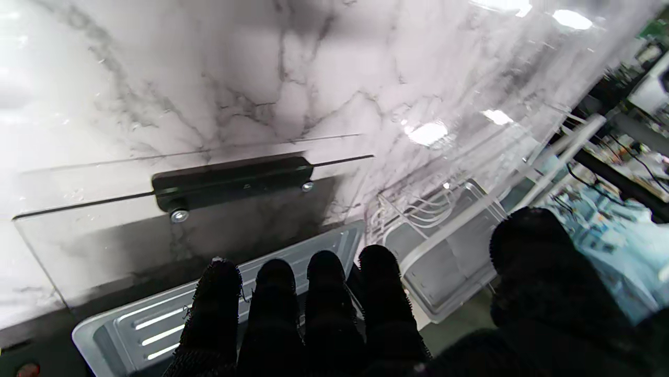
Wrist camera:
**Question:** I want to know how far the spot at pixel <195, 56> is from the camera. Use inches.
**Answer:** ~6.2 in

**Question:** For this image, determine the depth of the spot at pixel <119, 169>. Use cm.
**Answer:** ~17.7 cm

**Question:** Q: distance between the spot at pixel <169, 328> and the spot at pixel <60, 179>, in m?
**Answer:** ~0.129 m

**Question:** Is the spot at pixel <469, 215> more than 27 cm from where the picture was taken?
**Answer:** yep

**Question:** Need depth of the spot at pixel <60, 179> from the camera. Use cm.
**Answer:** ~16.1 cm

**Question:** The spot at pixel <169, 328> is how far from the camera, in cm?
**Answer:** ~21.8 cm

